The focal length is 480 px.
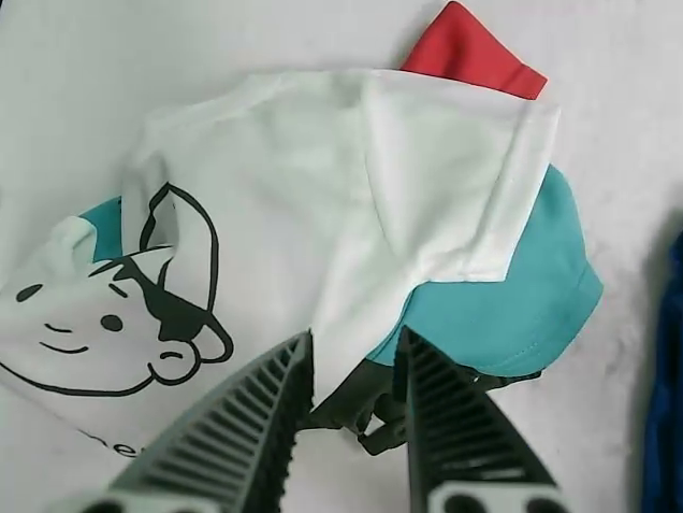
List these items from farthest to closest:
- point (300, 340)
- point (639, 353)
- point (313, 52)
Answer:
point (313, 52), point (639, 353), point (300, 340)

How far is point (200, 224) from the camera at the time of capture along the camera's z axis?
0.198m

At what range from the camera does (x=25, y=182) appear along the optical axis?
0.333m

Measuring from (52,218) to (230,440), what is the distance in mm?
302

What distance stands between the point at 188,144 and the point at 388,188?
94mm

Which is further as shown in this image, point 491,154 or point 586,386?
point 586,386

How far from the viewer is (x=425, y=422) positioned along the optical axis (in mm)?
95

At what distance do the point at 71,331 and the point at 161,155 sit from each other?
8.6 centimetres

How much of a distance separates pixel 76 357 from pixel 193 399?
5.5 centimetres

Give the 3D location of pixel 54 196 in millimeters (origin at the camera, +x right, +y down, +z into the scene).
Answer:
(-194, -41, 329)

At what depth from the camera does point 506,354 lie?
213 millimetres

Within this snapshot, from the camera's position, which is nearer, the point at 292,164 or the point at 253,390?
the point at 253,390

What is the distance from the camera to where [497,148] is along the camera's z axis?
0.225 metres

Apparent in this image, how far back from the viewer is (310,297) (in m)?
0.202

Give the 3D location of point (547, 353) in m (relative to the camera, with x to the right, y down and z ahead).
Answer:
(0.092, 0.043, 0.219)

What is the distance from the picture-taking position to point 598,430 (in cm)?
26.3

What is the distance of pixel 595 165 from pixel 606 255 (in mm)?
50

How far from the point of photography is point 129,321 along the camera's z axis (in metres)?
0.202

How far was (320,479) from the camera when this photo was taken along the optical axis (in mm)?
290

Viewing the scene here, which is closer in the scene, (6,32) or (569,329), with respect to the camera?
(569,329)

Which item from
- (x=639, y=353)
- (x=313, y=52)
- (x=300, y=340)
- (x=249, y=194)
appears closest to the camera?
(x=300, y=340)

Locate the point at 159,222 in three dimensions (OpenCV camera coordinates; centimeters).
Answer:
(-8.8, -1.7, 23.5)

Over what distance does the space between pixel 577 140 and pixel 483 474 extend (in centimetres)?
23.7
